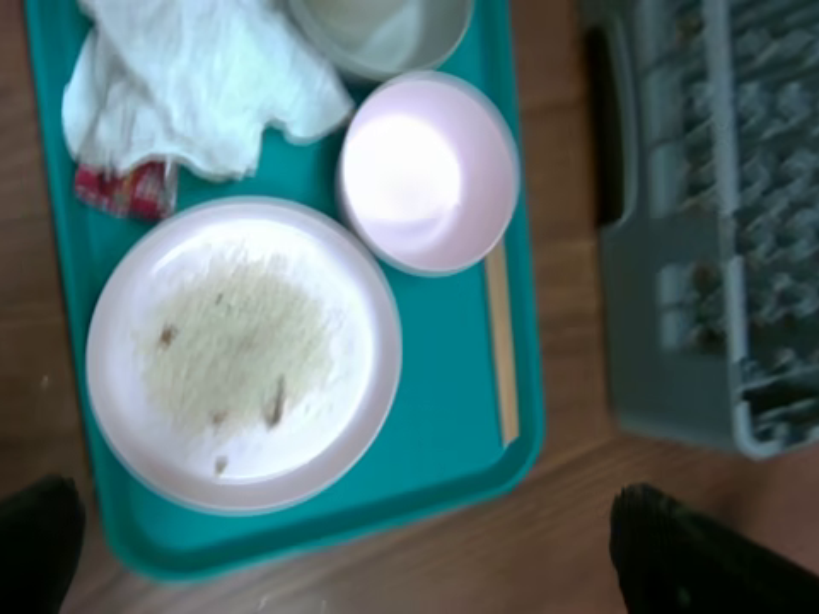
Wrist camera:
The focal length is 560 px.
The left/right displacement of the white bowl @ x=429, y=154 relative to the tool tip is 52 mm right.
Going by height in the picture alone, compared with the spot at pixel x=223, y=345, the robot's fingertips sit lower.
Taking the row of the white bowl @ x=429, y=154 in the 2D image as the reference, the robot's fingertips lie below it.
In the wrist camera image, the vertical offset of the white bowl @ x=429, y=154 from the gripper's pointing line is 2 mm up.
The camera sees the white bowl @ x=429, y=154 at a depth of 369 mm.
